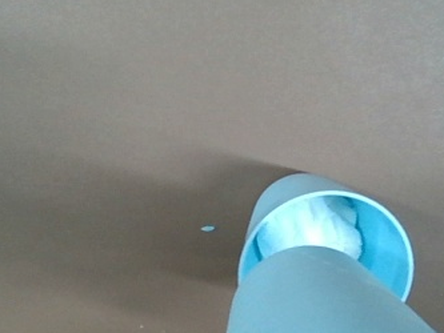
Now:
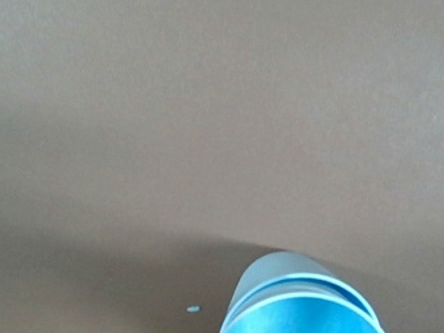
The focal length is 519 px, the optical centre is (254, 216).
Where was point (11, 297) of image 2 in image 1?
[18, 213]
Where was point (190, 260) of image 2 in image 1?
[205, 179]
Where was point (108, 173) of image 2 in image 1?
[121, 83]
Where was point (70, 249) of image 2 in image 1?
[79, 164]
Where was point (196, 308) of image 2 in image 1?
[211, 228]
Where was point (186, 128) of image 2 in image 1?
[205, 35]
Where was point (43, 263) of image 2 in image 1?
[51, 177]
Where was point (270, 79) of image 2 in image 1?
out of view
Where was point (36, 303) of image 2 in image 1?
[44, 219]
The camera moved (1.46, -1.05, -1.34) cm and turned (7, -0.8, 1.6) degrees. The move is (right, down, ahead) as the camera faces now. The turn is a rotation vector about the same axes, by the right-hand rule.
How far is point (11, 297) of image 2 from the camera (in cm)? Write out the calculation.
Same point in image 1: (18, 213)
Lens distortion: small
With the camera's turn undone = (18, 213) rotated by (-7, 0.8, -1.6) degrees = (26, 283)
Disparity in x = 26 - 11 = 15 px
Pixels from centre = 26 - 254 = -228 px
Depth = (focal length · move right - pixels from centre · move ahead) / disparity = (519 · 1.46 - (-228) · (-1.34)) / 15 = (757.74 - 305.52) / 15 = 452.22 / 15 = 30.1 cm
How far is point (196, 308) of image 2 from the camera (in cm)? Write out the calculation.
Same point in image 1: (211, 228)
Lens distortion: small
With the camera's turn undone = (211, 228) rotated by (-7, 0.8, -1.6) degrees = (219, 293)
Disparity in x = 219 - 196 = 23 px
Pixels from centre = 219 - 254 = -35 px
Depth = (focal length · move right - pixels from centre · move ahead) / disparity = (519 · 1.46 - (-35) · (-1.34)) / 23 = (757.74 - 46.9) / 23 = 710.84 / 23 = 30.9 cm
